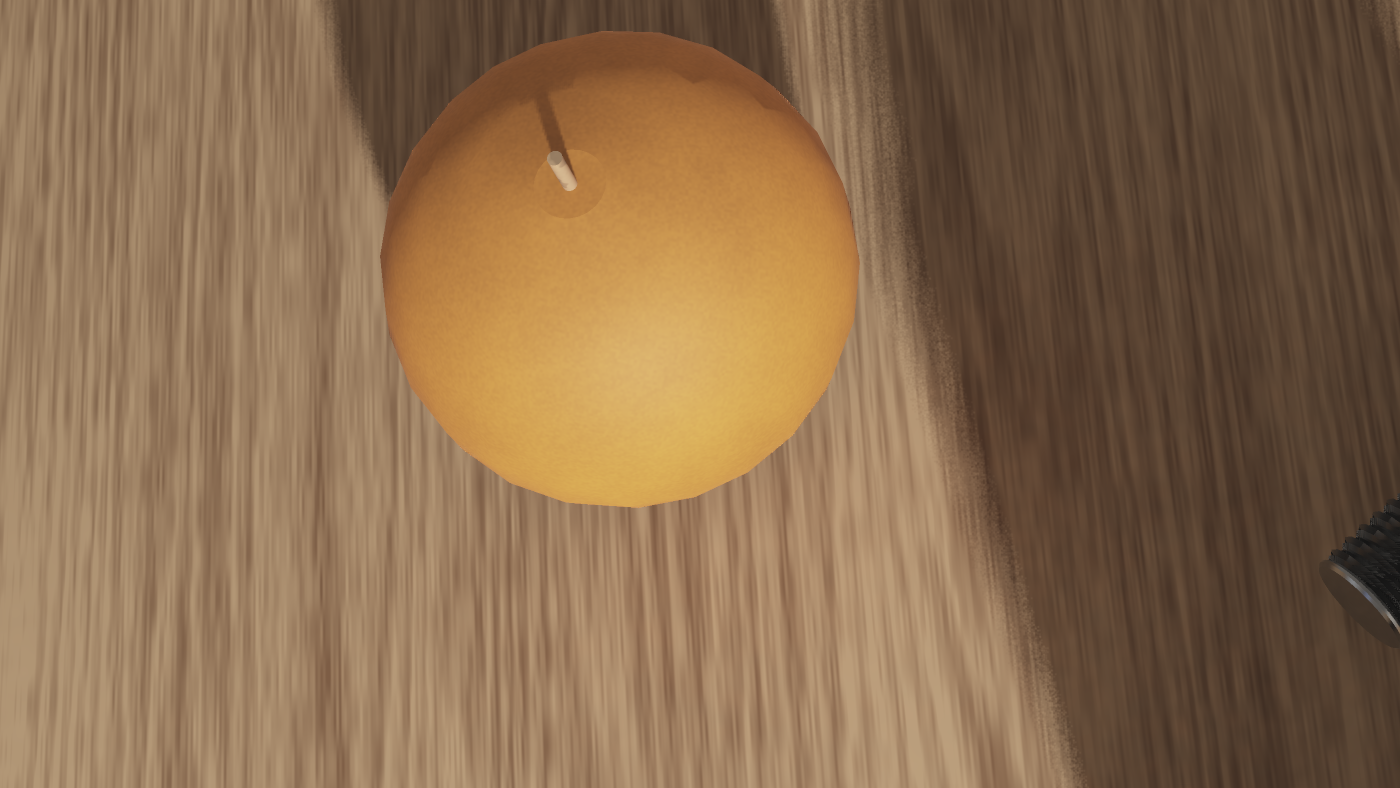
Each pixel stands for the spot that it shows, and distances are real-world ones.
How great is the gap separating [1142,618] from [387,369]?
153 millimetres

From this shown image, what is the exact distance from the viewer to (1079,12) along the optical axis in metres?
0.452

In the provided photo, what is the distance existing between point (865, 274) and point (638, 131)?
81 mm

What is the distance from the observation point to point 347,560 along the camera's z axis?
0.444 m

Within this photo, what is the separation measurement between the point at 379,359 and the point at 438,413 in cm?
6.2

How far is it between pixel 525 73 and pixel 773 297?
0.057m

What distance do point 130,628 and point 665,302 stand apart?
14.3cm

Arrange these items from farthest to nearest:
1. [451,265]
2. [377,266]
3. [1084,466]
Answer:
[377,266] → [1084,466] → [451,265]

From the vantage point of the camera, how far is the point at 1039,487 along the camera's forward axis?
1.391 ft

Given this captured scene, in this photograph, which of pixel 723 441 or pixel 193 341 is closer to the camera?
pixel 723 441

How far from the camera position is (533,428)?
382 mm

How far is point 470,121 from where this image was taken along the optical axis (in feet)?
1.271

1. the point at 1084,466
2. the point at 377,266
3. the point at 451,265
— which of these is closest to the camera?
the point at 451,265

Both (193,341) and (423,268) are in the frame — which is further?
(193,341)

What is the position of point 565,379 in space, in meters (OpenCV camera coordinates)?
(-0.022, -0.002, 0.375)

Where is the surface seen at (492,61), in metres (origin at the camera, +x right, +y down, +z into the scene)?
(-0.042, -0.068, 0.472)

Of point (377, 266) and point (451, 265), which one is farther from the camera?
point (377, 266)

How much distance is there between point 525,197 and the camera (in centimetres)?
37.5

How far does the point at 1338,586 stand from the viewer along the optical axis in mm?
389

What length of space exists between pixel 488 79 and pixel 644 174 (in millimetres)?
39

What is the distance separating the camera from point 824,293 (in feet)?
1.271

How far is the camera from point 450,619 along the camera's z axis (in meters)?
0.436

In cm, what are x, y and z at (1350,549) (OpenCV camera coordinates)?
(10.9, 2.6, 39.0)
